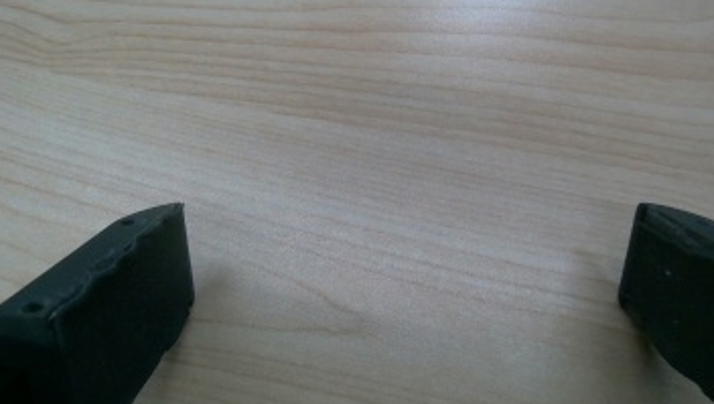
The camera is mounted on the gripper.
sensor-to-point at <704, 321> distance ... 65 mm
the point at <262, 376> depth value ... 92 mm
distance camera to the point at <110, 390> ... 64 mm
